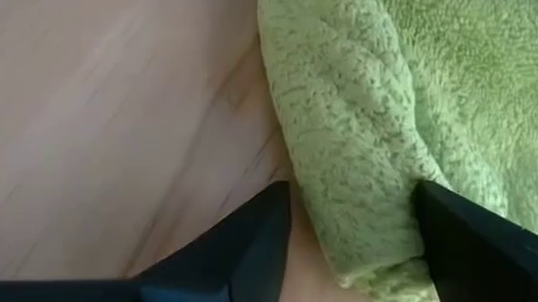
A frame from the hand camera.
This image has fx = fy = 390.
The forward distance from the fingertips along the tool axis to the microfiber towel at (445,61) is 4.0 cm.
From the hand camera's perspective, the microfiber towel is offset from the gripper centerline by 3.1 cm up.
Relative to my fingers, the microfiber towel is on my right.
